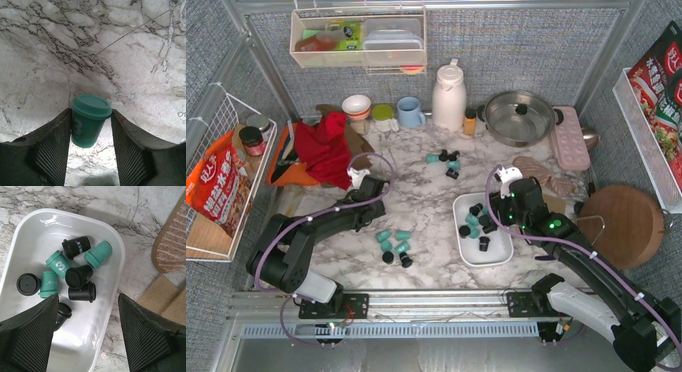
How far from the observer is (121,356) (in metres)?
0.282

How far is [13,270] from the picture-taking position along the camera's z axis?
22.8 cm

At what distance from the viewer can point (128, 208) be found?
0.283m

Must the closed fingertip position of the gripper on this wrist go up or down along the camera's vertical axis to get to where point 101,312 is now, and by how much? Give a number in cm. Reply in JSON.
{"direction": "down", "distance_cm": 4.2}

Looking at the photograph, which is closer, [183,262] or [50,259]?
[50,259]

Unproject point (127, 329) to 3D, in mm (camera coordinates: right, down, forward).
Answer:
(26, 39, 117)

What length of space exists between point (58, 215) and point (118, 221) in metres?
0.116

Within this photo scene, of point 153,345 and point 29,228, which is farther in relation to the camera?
point 29,228

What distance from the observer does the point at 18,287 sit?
9.22 inches

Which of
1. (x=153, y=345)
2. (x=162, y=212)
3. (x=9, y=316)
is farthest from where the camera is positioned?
(x=162, y=212)

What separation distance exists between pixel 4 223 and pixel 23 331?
279 millimetres

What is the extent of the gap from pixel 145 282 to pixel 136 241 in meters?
0.078

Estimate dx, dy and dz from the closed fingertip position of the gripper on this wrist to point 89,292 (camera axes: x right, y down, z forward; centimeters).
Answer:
(0.2, 0.3, 9.7)

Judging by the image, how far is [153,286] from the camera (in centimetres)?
27.4

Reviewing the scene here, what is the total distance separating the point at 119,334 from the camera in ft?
0.925

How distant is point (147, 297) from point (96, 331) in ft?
0.365

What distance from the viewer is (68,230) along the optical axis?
268mm

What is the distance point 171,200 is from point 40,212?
0.236m

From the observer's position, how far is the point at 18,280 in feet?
0.770

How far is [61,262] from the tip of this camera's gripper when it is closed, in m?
0.118

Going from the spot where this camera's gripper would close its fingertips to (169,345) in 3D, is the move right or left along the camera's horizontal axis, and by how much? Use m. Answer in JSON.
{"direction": "right", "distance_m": 0.036}

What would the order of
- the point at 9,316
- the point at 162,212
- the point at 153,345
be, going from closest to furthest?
the point at 153,345, the point at 9,316, the point at 162,212

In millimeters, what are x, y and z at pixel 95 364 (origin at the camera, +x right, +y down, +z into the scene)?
(4, 121, 215)

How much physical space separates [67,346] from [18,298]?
0.409 feet

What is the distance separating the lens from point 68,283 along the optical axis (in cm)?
24.8

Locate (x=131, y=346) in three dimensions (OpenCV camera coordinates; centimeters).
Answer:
(2.7, 4.7, 10.5)
